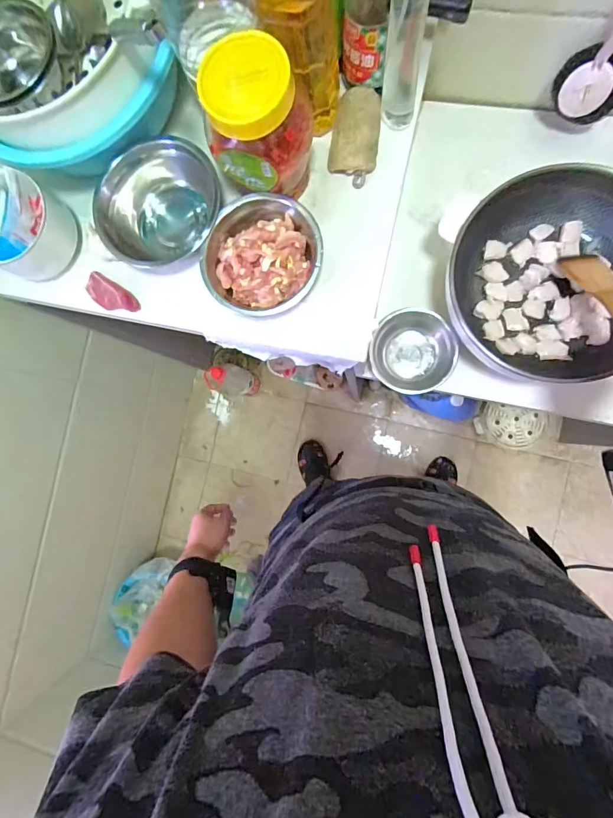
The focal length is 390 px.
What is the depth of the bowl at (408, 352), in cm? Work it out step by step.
Endpoints: (368, 352), (459, 352)
True size: about 14.2 cm
Size in the image = 459 - 368 = 91 px
Depth = focal length * true size / size in the image = 390 * 14.2 / 91 = 60.9 cm
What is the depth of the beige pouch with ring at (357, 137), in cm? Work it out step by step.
Endpoints: (367, 87), (355, 188)
True size: about 12.9 cm
Size in the image = sqrt((367 - 355)^2 + (188 - 87)^2) = 102 px
Depth = focal length * true size / size in the image = 390 * 12.9 / 102 = 49.3 cm
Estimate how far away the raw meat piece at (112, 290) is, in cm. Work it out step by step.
Endpoints: (88, 278), (139, 311)
True size: about 8.4 cm
Size in the image = sqrt((139 - 88)^2 + (311 - 278)^2) = 61 px
Depth = focal length * true size / size in the image = 390 * 8.4 / 61 = 53.7 cm
